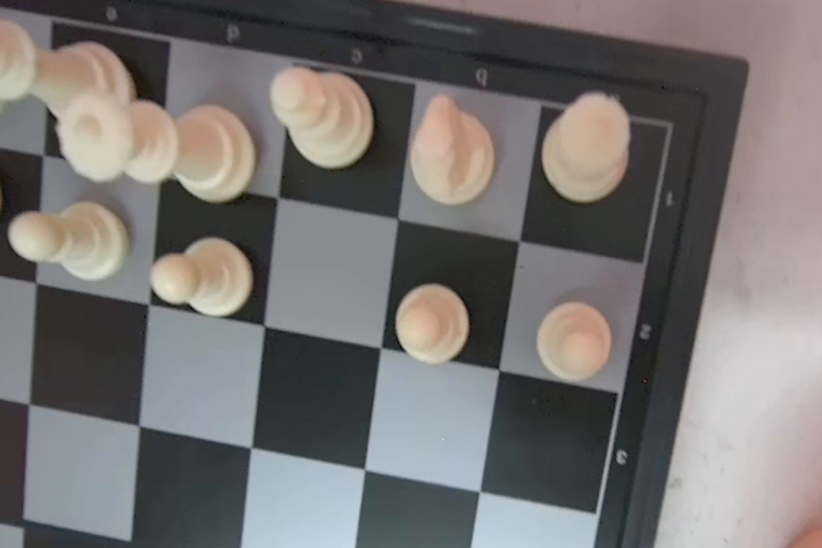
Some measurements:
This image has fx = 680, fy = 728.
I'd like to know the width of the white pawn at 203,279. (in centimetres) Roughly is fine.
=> 2
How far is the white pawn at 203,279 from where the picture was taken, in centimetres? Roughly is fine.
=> 15
